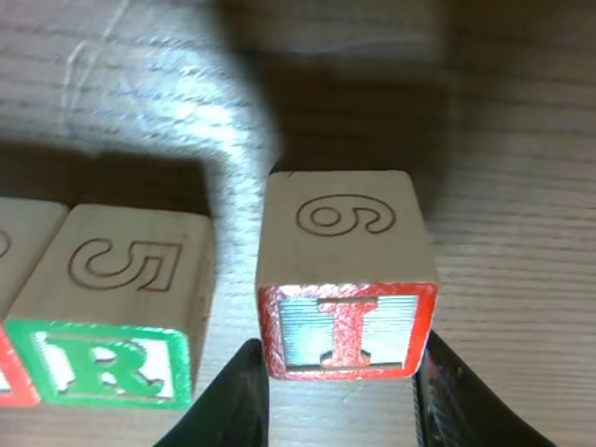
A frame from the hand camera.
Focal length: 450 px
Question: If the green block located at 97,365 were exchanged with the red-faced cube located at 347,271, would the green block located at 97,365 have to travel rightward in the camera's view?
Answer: yes

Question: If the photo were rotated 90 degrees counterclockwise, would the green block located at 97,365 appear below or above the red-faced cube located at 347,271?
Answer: below

